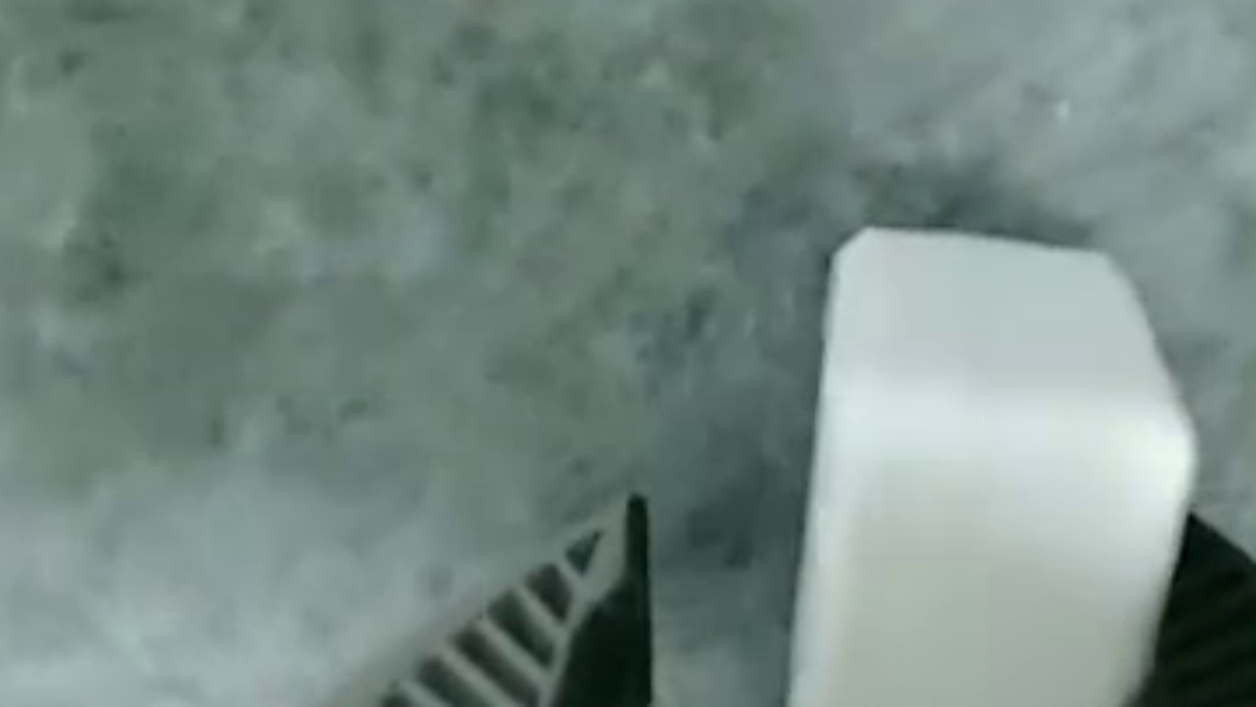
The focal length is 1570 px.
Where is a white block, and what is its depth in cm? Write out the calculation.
Location: (1002, 474)
Edges: (799, 622), (1151, 659)
Size in pixels = √((1151 - 799)² + (659 - 622)²) = 354 px
Physical size ≈ 2.2 cm
Depth = focal length · physical size / size in pixels = 1570 · 2.2 / 354 = 9.8 cm
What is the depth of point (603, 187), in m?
0.115
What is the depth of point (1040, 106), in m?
0.112
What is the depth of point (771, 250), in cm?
11.7
